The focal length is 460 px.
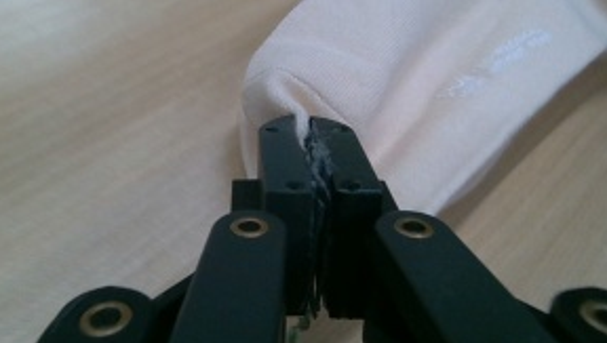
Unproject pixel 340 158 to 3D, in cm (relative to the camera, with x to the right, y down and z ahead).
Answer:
(0.7, -0.2, 8.9)

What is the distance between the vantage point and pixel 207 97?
13.9cm

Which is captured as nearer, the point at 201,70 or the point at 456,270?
the point at 456,270

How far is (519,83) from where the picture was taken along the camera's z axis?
142mm

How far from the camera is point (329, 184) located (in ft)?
0.279

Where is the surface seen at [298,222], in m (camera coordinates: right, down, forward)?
(-0.001, 0.009, 0.081)

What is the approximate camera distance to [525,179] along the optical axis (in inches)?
6.14

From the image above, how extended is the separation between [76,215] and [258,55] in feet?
0.204

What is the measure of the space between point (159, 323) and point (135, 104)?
87 millimetres

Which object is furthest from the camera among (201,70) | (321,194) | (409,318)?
(201,70)

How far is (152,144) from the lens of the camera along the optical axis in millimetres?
127

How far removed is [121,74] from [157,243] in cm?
5.6

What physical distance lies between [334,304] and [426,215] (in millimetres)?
23

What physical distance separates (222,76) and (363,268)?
0.087 metres

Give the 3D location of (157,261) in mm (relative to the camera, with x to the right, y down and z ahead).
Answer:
(-36, 23, 112)

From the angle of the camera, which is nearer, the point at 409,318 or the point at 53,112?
the point at 409,318

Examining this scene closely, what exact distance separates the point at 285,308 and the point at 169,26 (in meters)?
0.117

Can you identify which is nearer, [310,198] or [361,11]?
[310,198]

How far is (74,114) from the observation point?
12.5 centimetres

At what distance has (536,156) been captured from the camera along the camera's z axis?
0.162m

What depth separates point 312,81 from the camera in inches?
4.45

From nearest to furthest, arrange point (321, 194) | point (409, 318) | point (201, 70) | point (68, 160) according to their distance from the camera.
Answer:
point (409, 318)
point (321, 194)
point (68, 160)
point (201, 70)

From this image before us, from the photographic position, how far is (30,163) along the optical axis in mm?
115
